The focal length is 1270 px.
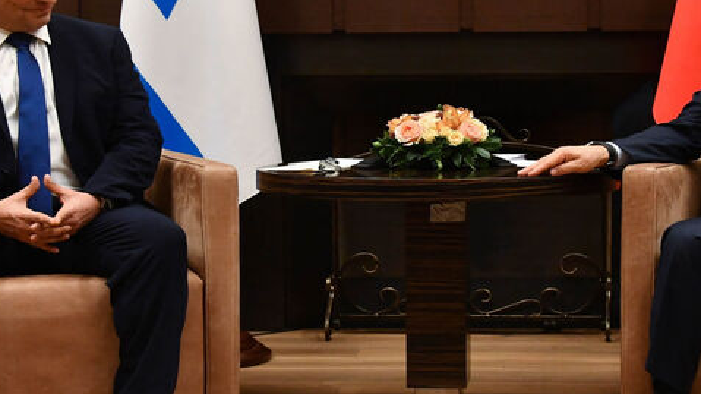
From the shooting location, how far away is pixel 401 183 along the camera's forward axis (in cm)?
269

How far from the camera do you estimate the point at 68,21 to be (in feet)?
9.99

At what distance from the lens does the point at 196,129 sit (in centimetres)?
364

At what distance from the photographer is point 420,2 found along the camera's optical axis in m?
3.90

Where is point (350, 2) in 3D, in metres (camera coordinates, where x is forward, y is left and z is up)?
(3.92, 0.00, 0.60)

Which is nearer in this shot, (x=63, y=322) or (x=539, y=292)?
(x=63, y=322)

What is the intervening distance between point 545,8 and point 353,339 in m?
1.21

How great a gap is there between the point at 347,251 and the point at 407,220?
4.38ft

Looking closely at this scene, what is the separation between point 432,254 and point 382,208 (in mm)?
1313

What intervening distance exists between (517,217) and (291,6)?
101cm

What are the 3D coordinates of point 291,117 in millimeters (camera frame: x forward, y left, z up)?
(4101, 187, 255)

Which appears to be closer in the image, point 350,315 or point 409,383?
point 409,383

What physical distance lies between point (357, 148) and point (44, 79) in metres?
1.43

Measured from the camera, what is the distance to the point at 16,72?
2.94 meters

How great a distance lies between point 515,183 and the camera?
271cm

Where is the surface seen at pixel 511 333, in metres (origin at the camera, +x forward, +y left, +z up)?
(4.13, -0.53, -0.45)

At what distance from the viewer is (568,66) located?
390cm

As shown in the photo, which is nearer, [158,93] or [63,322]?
[63,322]

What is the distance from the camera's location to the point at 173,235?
2764 mm

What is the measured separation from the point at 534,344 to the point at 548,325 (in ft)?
0.67

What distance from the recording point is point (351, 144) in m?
4.19
